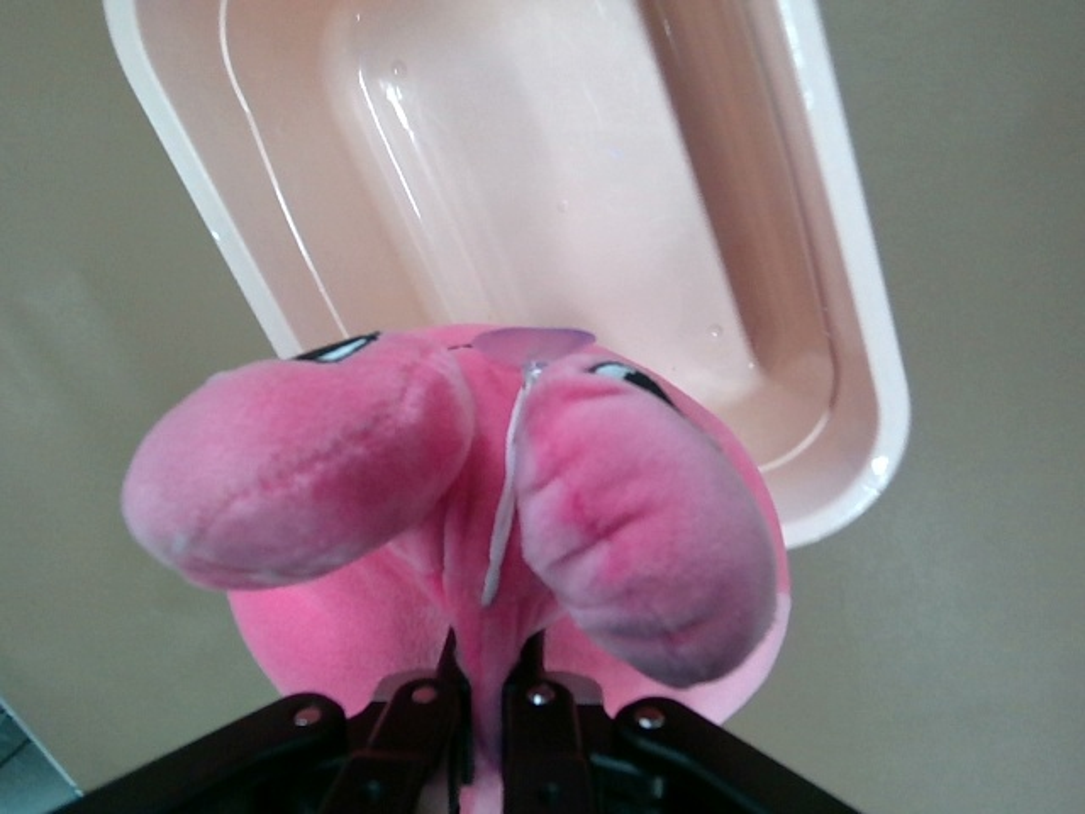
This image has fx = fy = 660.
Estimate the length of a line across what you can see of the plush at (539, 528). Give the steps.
Physical size: about 13.3 cm
Endpoints: (229, 601), (759, 478)
Size in the image = sqrt((759 - 229)^2 + (601 - 478)^2) = 544 px
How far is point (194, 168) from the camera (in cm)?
26.3
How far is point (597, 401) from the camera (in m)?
0.114
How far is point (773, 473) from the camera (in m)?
0.316
